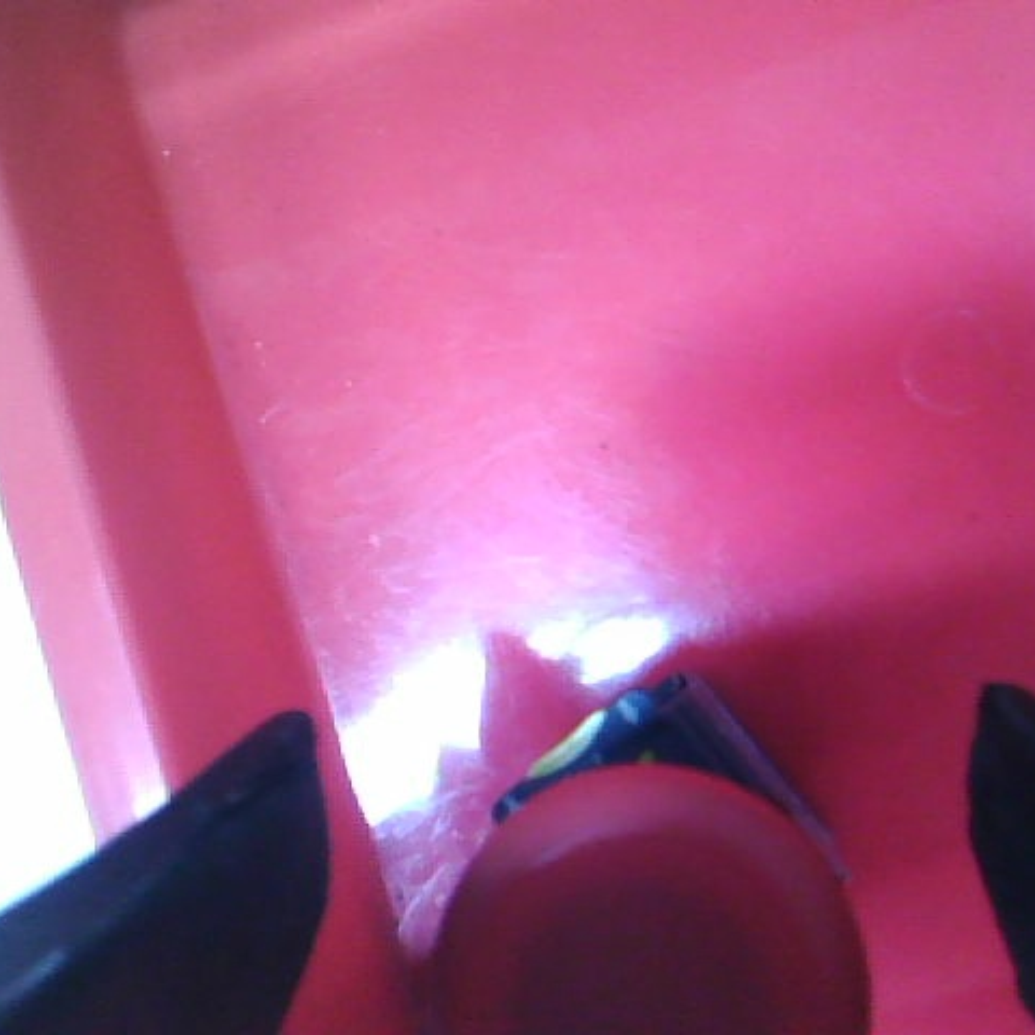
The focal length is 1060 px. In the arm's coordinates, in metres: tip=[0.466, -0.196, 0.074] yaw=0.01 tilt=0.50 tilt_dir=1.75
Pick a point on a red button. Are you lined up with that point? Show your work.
Red button: pixel (645, 917)
Going straight down, the gripper lands at: (664, 784)
Offset right in the image: about 0.001 m
Offset up in the image: about -0.006 m
Image right, in the arm's axes = (cos(yaw), sin(yaw)) = (cos(0.01), sin(0.01)) = (1.000, 0.010)
Image up, in the arm's axes = (-sin(yaw), cos(yaw)) = (-0.010, 1.000)
Move = offset right * image right + offset up * image up = 0.001 * (1.000, 0.010) + (-0.006) * (-0.010, 1.000) = (0.001, -0.006) m
New position = tip + move = (0.466, -0.196) + (0.001, -0.006) = (0.467, -0.202) m
Distance to move = sqrt(0.001^2 + (-0.006)^2) = 0.006 m
Lined up (within 0.02 m)? 0.006 < 0.02, so yes
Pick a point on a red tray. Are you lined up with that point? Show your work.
Red tray: pixel (710, 326)
Going straight down, the gripper lands at: (664, 784)
Offset right in the image: about 0.006 m
Offset up in the image: about 0.065 m
Image right, in the arm's axes = (cos(yaw), sin(yaw)) = (cos(0.01), sin(0.01)) = (1.000, 0.010)
Image up, in the arm's axes = (-sin(yaw), cos(yaw)) = (-0.010, 1.000)
Move = offset right * image right + offset up * image up = 0.006 * (1.000, 0.010) + 0.065 * (-0.010, 1.000) = (0.005, 0.065) m
New position = tip + move = (0.466, -0.196) + (0.005, 0.065) = (0.471, -0.131) m
Distance to move = sqrt(0.005^2 + 0.065^2) = 0.065 m
Lined up (within 0.02 m)? 0.065 >= 0.02, so no
